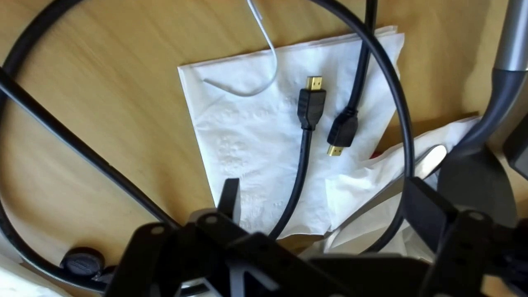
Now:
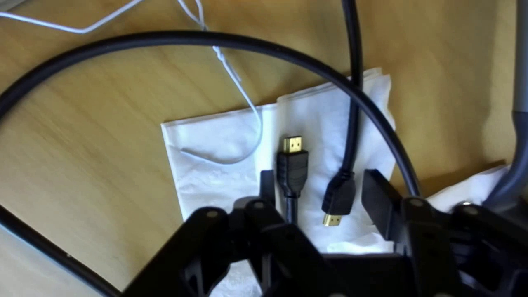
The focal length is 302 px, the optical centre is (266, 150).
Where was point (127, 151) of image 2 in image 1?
[154, 77]
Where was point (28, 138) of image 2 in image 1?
[63, 57]
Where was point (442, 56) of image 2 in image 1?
[443, 11]
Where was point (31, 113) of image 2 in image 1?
[66, 33]
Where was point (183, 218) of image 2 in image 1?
[201, 142]
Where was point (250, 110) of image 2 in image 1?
[267, 48]
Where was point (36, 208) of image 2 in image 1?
[71, 123]
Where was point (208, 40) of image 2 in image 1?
out of view
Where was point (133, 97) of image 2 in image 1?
[162, 26]
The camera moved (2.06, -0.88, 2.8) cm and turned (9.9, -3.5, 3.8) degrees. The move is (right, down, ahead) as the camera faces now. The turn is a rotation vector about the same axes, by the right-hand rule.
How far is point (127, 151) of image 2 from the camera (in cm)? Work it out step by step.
Match in image 1: (154, 77)
Lens distortion: small
Without the rotation = (154, 77) rotated by (-9.9, 3.5, -3.8) degrees = (174, 138)
Parallax in x = 174 - 127 = 47 px
Pixels from centre = 174 - 266 = -92 px
Depth = (focal length * move right - pixels from centre * move ahead) / parallax = (302 * 2.06 - (-92) * 2.8) / 47 = (622.12 - (-257.6)) / 47 = 879.72 / 47 = 18.7 cm
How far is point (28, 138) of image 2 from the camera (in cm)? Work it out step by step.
Match in image 1: (63, 57)
Lens distortion: small
Without the rotation = (63, 57) rotated by (-9.9, 3.5, -3.8) degrees = (91, 126)
Parallax in x = 91 - 28 = 63 px
Pixels from centre = 91 - 266 = -175 px
Depth = (focal length * move right - pixels from centre * move ahead) / parallax = (302 * 2.06 - (-175) * 2.8) / 63 = (622.12 - (-490)) / 63 = 1112.12 / 63 = 17.7 cm
